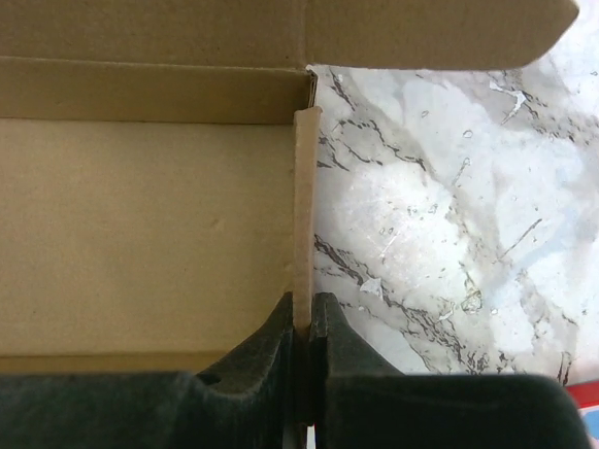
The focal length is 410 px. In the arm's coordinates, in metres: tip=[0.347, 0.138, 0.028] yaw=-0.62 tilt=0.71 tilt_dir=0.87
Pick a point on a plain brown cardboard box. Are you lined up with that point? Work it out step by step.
Plain brown cardboard box: pixel (154, 213)
Spot straight below the gripper: (306, 290)
Error right in the picture ≈ -0.056 m
Error up in the picture ≈ 0.030 m
Picture right, in the arm's axes = (cos(yaw), sin(yaw)) = (cos(-0.62), sin(-0.62)) = (0.814, -0.581)
Picture up, in the arm's axes = (-sin(yaw), cos(yaw)) = (0.581, 0.814)
Move = error right × picture right + error up × picture up = -0.056 × (0.814, -0.581) + 0.030 × (0.581, 0.814) = (-0.028, 0.057) m
New position = tip + move = (0.347, 0.138) + (-0.028, 0.057) = (0.319, 0.195) m
Distance to move = √((-0.028)² + 0.057²) = 0.064 m
Lined up (within 0.02 m)? 0.064 ≥ 0.02, so no
